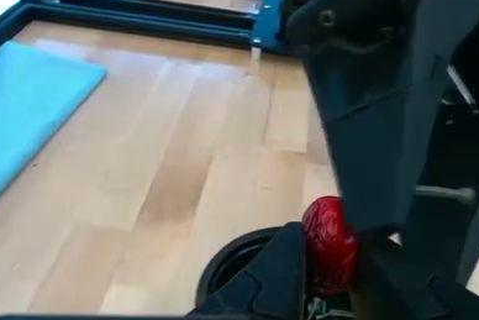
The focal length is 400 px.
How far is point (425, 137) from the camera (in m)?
0.11
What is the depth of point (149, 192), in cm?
35.6
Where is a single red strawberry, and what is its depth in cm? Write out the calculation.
Location: (327, 248)
Edges: (323, 196), (339, 292)
Apparent size = sqrt((339 - 323)**2 + (292 - 196)**2) = 97 px
Actual size ~ 2.5 cm
Depth = focal length * actual size / apparent size = 400 * 2.5 / 97 = 10.3 cm
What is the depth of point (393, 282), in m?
0.07
